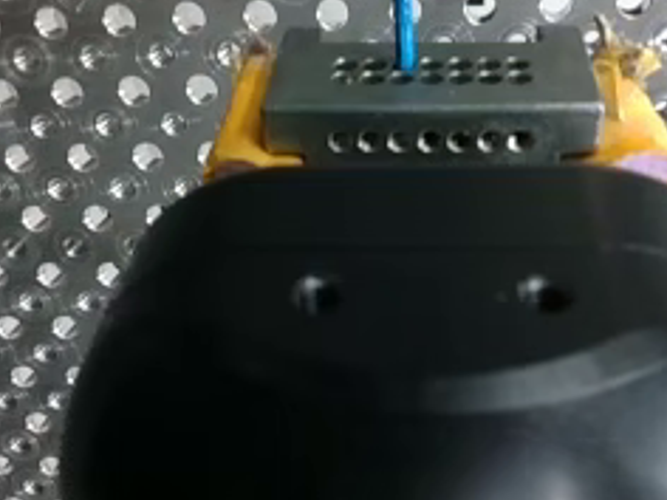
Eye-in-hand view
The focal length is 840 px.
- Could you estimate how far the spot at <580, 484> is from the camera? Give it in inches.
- 2.6 in
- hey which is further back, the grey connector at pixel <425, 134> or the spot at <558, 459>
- The grey connector at pixel <425, 134>
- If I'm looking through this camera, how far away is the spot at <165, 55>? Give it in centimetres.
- 24.7 cm
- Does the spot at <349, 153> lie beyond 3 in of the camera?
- Yes
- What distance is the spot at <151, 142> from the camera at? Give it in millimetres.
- 260 mm
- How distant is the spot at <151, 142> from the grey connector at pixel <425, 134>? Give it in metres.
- 0.155 m
